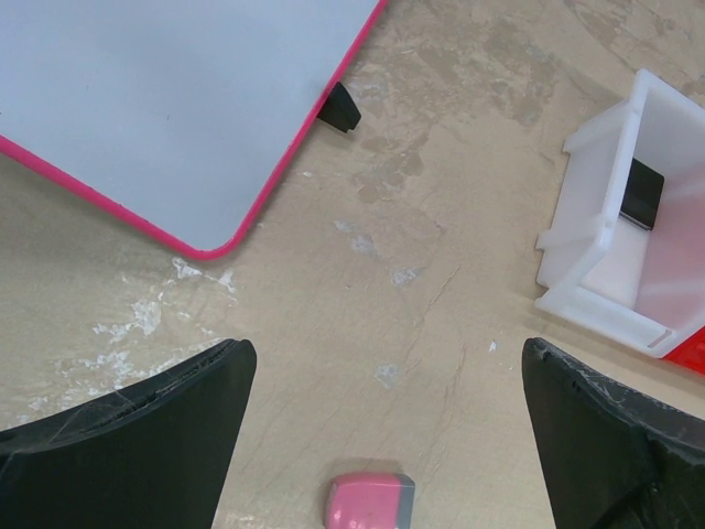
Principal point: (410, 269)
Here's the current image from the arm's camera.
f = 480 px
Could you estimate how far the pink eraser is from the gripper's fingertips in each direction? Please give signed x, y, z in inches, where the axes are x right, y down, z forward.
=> (-0.7, 4.7, 5.6)
